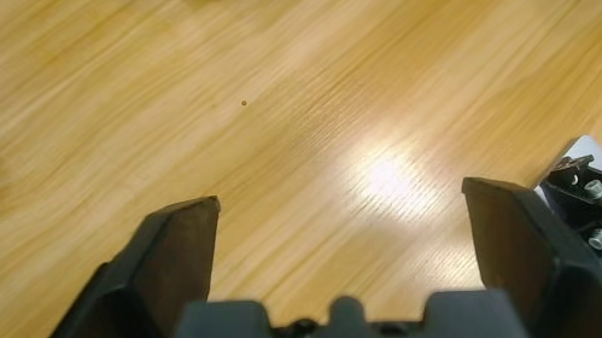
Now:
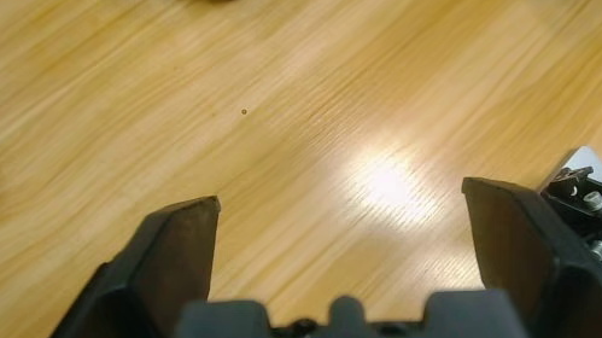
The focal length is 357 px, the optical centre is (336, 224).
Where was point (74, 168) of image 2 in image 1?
[76, 160]
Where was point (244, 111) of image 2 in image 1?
[244, 102]
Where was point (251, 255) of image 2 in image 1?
[252, 245]
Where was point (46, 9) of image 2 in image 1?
[47, 2]
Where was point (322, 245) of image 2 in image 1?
[323, 235]
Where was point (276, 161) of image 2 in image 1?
[277, 152]
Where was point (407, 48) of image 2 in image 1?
[406, 39]
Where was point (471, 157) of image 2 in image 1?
[471, 147]
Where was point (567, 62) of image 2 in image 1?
[567, 51]
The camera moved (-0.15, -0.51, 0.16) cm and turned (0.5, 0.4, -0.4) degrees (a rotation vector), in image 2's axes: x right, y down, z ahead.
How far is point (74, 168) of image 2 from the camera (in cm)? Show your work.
Same point in image 1: (76, 160)
Lens distortion: small
Without the rotation = (76, 160) rotated by (-0.5, -0.4, 0.4) degrees = (73, 161)
Shift in y = 161 - 168 = -7 px, too small to triangulate
Depth ~ 24.6 cm
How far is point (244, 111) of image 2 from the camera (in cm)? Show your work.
Same point in image 1: (244, 102)
Lens distortion: small
Without the rotation = (244, 102) rotated by (-0.5, -0.4, 0.4) degrees = (242, 105)
Shift in y = 105 - 111 = -6 px, too small to triangulate
Depth ~ 27.3 cm
